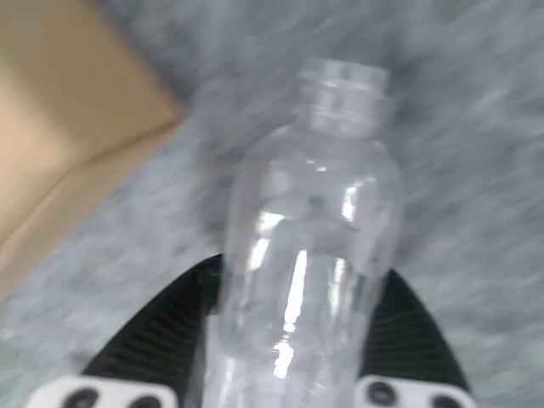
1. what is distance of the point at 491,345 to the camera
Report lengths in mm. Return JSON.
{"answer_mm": 125}
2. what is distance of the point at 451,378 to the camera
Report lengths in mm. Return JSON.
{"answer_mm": 81}
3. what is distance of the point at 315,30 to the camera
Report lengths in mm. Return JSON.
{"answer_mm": 100}
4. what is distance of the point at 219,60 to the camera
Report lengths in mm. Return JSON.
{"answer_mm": 105}
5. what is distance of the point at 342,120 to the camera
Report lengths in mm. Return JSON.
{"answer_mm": 99}
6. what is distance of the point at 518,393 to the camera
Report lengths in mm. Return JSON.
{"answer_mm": 130}
